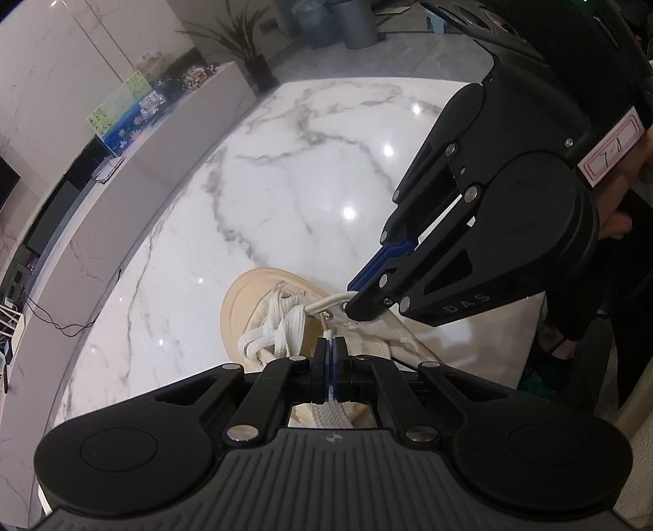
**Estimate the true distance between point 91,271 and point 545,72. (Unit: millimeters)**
1598

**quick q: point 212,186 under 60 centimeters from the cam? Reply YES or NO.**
YES

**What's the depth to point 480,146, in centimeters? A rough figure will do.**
11

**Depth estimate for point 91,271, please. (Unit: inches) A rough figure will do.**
44

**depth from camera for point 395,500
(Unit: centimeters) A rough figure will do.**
4

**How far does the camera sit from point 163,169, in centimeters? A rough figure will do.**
128

